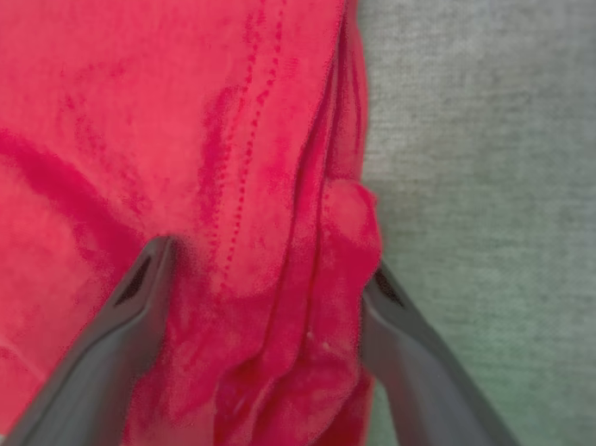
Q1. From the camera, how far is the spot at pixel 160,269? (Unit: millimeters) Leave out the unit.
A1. 89

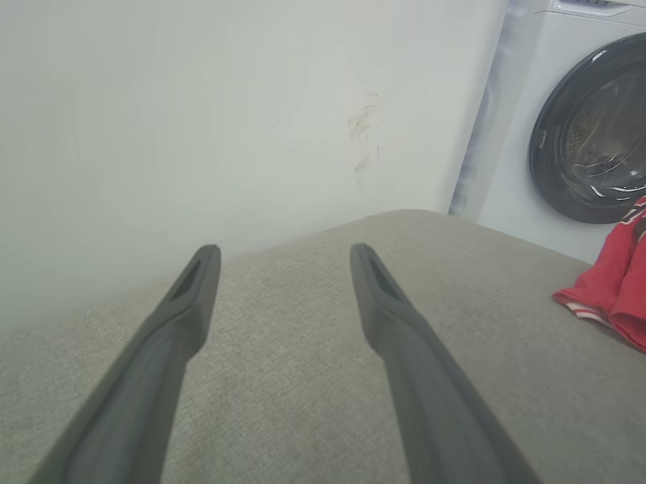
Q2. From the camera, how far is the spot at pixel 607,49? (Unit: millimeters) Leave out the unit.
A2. 767

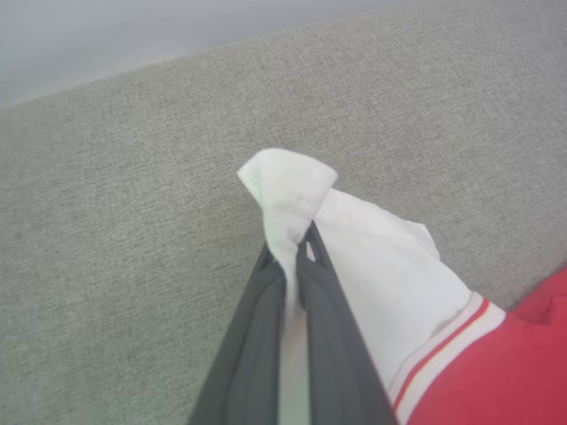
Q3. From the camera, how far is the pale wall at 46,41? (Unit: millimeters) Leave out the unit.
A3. 330

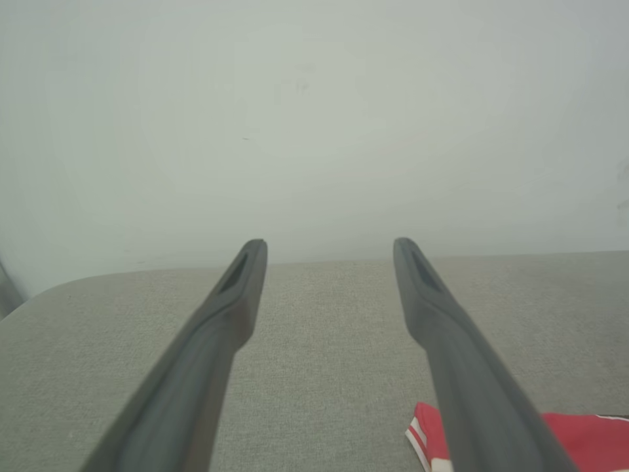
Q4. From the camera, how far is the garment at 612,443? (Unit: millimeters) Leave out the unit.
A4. 223

